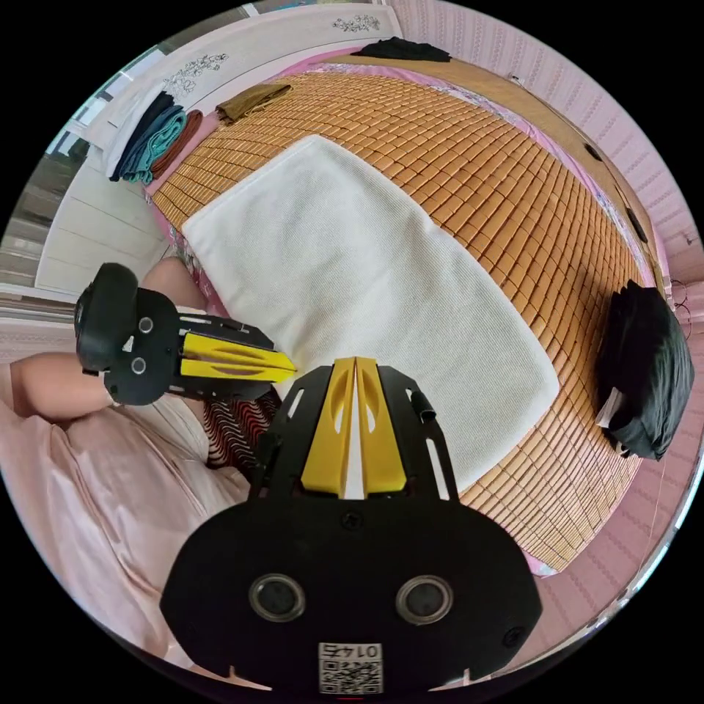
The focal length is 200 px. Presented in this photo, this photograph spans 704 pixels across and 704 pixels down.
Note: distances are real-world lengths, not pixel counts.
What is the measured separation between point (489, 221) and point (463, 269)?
0.150 m

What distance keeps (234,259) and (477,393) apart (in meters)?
0.360

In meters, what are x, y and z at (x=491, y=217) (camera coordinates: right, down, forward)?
(0.224, -0.233, 0.240)

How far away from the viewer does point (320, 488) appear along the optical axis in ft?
0.190

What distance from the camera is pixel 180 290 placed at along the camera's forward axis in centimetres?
31.6

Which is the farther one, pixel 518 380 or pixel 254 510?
pixel 518 380

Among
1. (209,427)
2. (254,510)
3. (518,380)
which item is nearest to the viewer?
(254,510)

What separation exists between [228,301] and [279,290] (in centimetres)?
8.1

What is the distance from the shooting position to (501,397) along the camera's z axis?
0.207 m

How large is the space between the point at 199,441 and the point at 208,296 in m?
0.272

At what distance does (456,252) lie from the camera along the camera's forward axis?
20.7 cm

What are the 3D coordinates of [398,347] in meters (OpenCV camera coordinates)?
(0.049, -0.014, 0.222)

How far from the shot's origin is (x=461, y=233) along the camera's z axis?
24.5 centimetres

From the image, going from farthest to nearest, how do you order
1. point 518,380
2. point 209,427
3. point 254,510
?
point 209,427, point 518,380, point 254,510

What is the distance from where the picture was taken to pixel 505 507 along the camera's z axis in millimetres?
239

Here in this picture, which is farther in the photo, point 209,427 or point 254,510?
point 209,427

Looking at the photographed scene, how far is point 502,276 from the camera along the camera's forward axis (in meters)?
0.238

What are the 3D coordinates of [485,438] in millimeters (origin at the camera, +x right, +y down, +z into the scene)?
(160, 95, 210)

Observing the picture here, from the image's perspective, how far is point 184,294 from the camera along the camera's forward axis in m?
0.321

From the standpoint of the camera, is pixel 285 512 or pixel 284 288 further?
pixel 284 288

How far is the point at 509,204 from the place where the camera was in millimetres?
235

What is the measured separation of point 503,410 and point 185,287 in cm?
58.5

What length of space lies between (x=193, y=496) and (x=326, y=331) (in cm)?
27.7
